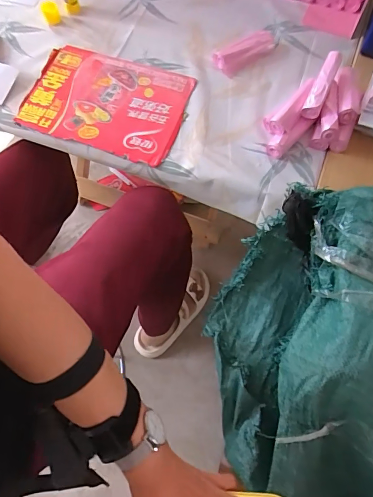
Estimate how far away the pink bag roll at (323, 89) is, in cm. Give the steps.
Endpoints: (336, 51), (307, 118)
True span ~ 12.2 cm
Apparent span = sqrt((336 - 307)**2 + (118 - 51)**2) = 73 px
Focal length ~ 380 px
Distance = focal length * true span / apparent span = 380 * 12.2 / 73 = 63.5 cm
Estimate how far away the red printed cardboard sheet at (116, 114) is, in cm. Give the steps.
Endpoints: (36, 79), (181, 124)
True span ~ 27.1 cm
Apparent span = sqrt((181 - 36)**2 + (124 - 79)**2) = 152 px
Distance = focal length * true span / apparent span = 380 * 27.1 / 152 = 67.8 cm
